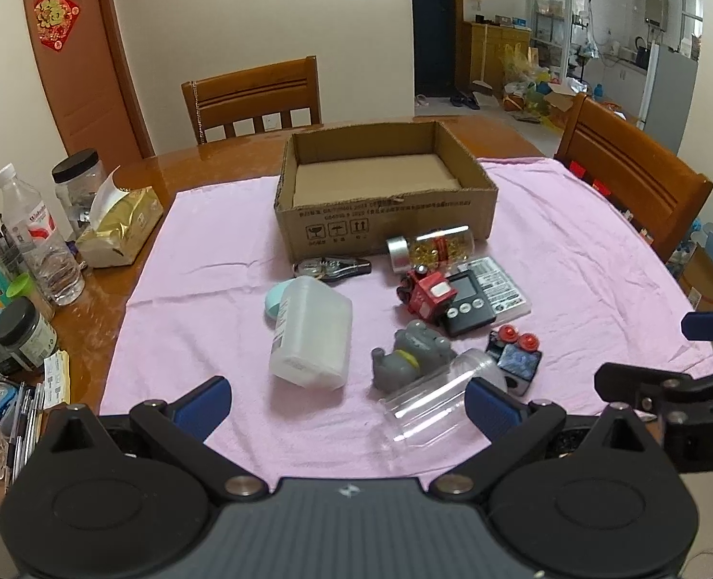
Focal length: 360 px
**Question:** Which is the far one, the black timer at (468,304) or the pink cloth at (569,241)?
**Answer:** pink cloth

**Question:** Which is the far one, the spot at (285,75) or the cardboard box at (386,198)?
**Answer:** spot at (285,75)

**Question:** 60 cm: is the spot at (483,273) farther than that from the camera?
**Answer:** no

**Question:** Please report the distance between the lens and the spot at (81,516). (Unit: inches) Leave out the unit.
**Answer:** 1.5

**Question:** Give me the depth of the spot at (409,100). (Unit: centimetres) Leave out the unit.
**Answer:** 207.1

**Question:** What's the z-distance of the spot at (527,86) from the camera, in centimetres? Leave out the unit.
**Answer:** 292.0

